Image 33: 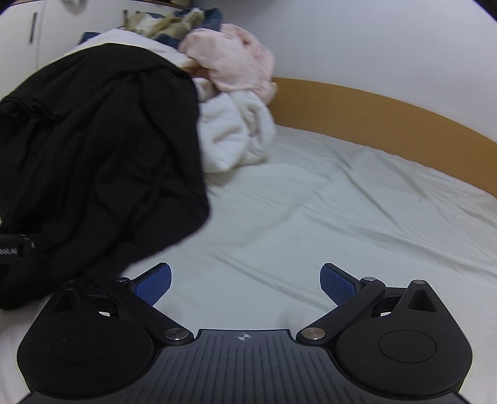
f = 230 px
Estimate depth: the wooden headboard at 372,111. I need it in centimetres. 72
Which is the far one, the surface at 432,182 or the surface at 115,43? surface at 432,182
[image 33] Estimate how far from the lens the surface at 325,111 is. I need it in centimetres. 83
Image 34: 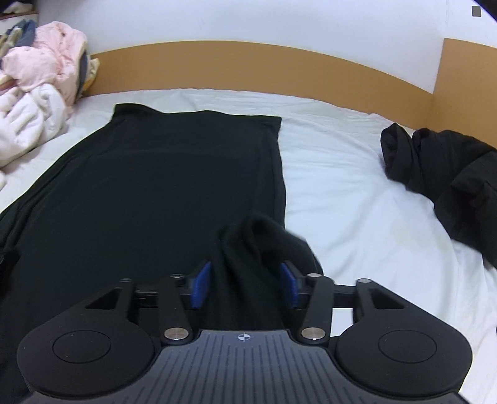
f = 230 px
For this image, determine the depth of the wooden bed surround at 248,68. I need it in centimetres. 83
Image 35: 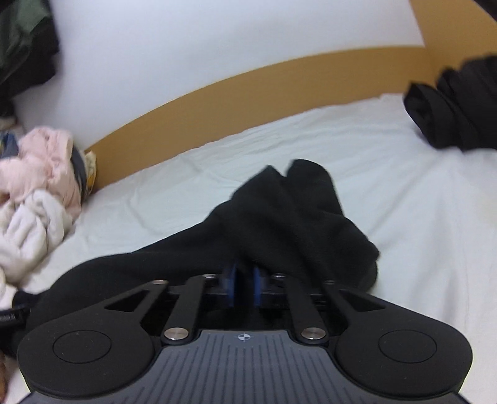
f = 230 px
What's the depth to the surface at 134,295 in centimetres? 7
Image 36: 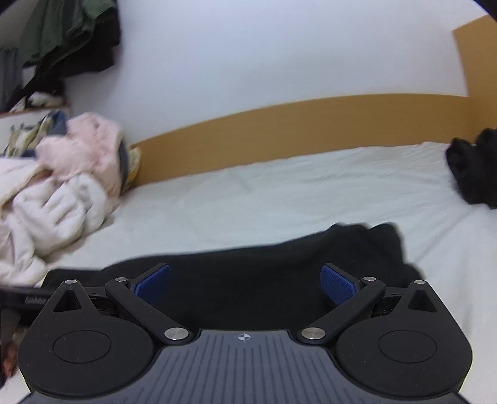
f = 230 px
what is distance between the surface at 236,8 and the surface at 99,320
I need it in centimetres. 80
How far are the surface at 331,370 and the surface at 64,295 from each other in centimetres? 9
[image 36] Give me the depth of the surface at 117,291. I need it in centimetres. 7
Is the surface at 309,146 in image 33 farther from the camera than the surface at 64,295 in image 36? yes
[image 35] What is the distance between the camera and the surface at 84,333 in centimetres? 5
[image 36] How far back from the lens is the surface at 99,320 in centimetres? 5
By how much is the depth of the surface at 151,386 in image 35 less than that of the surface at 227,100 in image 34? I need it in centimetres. 78
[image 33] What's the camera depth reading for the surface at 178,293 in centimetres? 21
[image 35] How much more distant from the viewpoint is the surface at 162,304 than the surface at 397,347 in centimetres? 3
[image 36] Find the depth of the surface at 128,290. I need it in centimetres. 8
